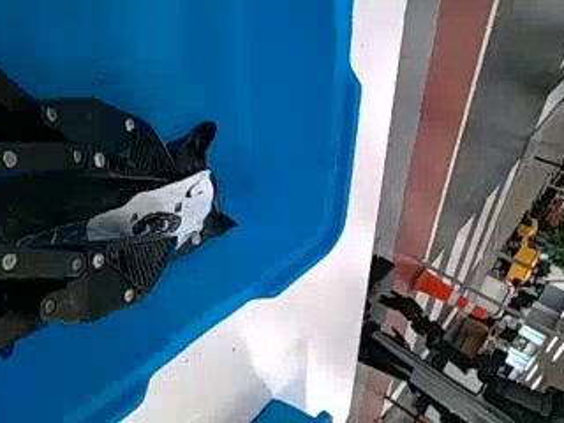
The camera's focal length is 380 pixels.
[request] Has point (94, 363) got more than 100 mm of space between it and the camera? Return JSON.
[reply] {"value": true}
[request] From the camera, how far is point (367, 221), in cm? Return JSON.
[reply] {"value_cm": 49.6}
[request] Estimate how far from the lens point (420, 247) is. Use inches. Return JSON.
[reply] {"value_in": 145.9}
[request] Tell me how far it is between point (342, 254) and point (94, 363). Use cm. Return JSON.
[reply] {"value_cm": 34.1}
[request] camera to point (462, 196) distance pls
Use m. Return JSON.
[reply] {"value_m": 4.063}
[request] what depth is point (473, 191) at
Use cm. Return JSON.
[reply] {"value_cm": 433.3}
